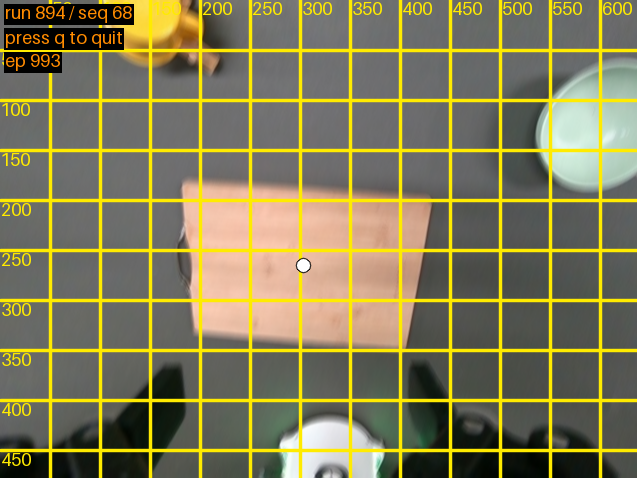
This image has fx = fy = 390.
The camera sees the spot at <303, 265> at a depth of 55 centimetres.
